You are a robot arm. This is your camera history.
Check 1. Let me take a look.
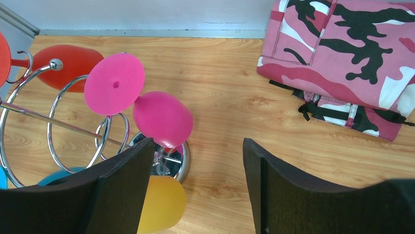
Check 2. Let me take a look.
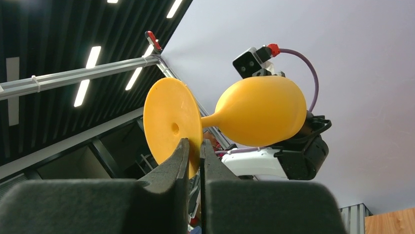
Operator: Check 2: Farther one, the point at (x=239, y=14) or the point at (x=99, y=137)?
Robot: The point at (x=99, y=137) is farther.
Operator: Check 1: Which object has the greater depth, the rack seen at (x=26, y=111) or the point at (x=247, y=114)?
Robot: That would be the point at (x=247, y=114).
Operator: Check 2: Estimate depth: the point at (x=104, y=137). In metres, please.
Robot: I'd say 4.281 meters.
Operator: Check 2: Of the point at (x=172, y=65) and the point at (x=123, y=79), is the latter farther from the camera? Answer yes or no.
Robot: Yes.
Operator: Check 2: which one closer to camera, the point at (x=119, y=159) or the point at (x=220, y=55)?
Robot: Looks like the point at (x=220, y=55).
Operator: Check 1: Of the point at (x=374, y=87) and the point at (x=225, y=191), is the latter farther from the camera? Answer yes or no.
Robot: Yes.
